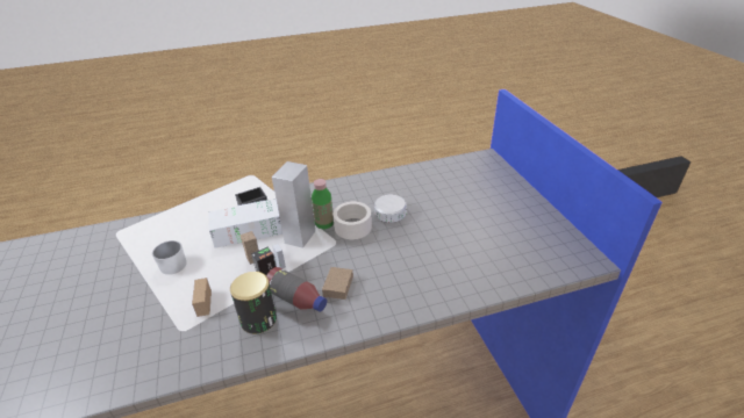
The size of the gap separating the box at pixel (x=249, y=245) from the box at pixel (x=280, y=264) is 0.038 m.
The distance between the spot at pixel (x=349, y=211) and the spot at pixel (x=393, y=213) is 0.117 m.
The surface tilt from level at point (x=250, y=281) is 0 deg.
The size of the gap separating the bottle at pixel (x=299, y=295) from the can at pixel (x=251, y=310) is 0.020 m.
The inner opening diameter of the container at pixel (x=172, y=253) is 0.061 m.
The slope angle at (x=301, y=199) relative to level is 89 deg.
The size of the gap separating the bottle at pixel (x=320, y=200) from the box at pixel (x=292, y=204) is 0.013 m.
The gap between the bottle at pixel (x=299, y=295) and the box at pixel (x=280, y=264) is 0.036 m.
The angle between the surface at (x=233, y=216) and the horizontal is 0 deg.
